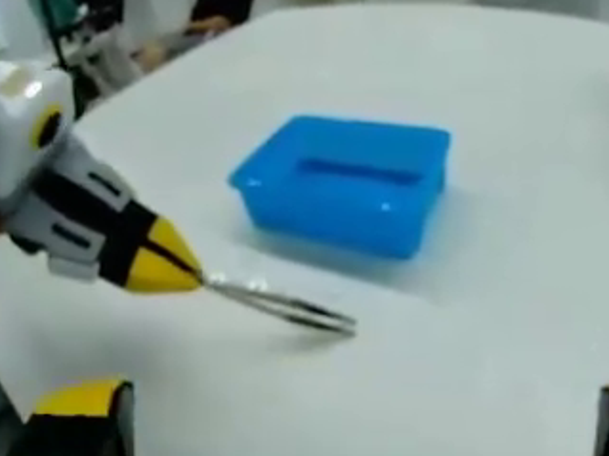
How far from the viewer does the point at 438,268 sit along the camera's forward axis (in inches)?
11.76

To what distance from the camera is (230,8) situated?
1846 millimetres

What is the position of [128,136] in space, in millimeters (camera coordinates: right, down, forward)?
(-297, -144, 619)

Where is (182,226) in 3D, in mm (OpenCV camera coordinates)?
(-127, 0, 408)

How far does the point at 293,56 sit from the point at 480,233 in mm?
568

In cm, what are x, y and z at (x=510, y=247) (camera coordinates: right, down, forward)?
(16.4, 1.8, 29.4)

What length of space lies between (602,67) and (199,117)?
0.669 m

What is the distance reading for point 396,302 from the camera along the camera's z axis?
28.5cm

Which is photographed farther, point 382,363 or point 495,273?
point 495,273

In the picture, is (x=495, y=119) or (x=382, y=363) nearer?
(x=382, y=363)

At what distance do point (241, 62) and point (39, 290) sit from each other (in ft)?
1.951

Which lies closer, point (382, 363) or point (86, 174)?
point (86, 174)

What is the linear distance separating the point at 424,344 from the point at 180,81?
731 mm

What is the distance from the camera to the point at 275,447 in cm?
22.5

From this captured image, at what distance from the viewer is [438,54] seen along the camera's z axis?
619 mm

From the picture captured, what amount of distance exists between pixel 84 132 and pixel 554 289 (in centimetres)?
79.2

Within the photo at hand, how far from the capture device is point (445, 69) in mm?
565

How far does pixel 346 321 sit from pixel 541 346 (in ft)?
0.448

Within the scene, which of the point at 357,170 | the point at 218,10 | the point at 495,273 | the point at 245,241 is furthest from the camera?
the point at 218,10

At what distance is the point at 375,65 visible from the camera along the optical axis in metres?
0.620

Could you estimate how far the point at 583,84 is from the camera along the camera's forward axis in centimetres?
46.1

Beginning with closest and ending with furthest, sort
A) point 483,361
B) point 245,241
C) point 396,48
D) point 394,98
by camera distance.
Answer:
1. point 483,361
2. point 245,241
3. point 394,98
4. point 396,48

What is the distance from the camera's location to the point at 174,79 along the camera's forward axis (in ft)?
2.599
